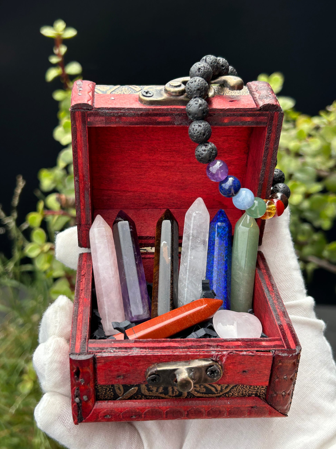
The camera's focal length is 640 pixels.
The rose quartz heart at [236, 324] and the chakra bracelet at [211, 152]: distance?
Best guess: 6.2 cm.
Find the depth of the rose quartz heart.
It's 22.7 cm away.
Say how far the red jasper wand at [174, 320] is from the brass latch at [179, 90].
About 8.1 cm, straight-line.
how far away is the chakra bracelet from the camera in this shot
Looks like 22.8 cm.
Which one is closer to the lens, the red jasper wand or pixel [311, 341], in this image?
the red jasper wand
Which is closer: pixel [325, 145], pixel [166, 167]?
Pixel [166, 167].
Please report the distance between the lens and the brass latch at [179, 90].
Looks like 22.7 cm.
